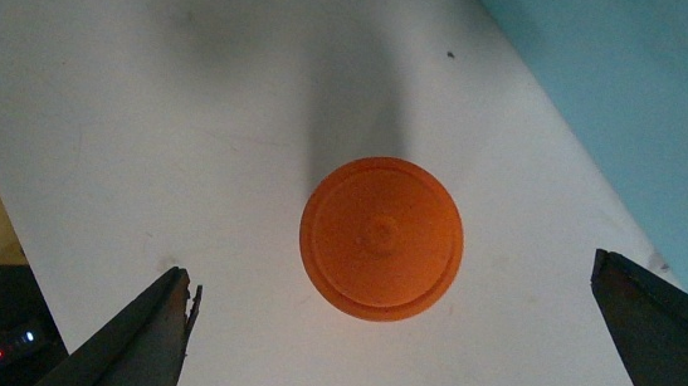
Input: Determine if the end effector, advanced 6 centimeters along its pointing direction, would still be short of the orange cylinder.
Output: No.
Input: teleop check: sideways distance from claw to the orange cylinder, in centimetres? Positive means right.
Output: 0.5
